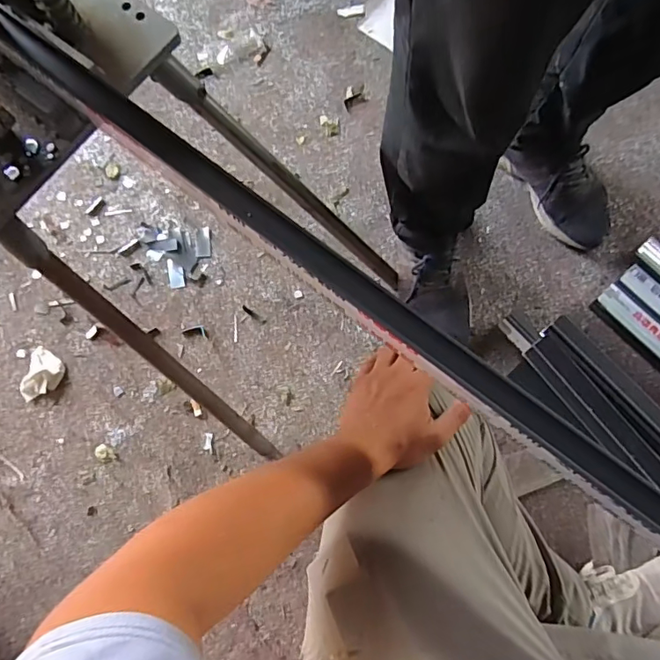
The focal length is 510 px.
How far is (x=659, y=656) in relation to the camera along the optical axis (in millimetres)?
556

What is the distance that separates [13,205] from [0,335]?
1.399 ft

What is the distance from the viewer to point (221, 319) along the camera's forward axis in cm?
85.9

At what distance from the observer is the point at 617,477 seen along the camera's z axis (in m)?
0.372

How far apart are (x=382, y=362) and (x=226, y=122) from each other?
13.37 inches

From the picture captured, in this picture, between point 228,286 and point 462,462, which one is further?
point 228,286

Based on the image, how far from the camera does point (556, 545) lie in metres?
0.742

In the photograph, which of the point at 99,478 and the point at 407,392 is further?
the point at 99,478

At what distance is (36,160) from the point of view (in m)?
0.533

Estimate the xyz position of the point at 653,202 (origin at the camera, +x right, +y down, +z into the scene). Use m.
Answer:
(0.560, -0.217, 0.877)

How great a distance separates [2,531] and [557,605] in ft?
2.639

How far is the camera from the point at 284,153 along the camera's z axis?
94.3 cm

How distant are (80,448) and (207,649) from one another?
0.356 metres

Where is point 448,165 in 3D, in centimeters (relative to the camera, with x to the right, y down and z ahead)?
(12.6, -17.0, 54.6)

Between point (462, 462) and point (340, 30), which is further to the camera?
point (340, 30)

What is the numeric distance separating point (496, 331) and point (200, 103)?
21.09 inches

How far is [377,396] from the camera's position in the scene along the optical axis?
51.8 cm

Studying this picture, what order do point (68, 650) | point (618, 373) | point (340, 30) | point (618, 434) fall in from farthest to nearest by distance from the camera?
point (340, 30)
point (618, 373)
point (618, 434)
point (68, 650)

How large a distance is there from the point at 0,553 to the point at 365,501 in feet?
2.032

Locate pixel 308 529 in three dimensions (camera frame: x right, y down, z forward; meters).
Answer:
(-0.017, 0.163, 0.409)

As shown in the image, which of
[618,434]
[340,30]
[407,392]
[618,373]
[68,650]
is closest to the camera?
[68,650]

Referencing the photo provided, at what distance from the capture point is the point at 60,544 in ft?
2.536

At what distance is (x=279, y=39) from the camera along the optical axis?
1003 millimetres
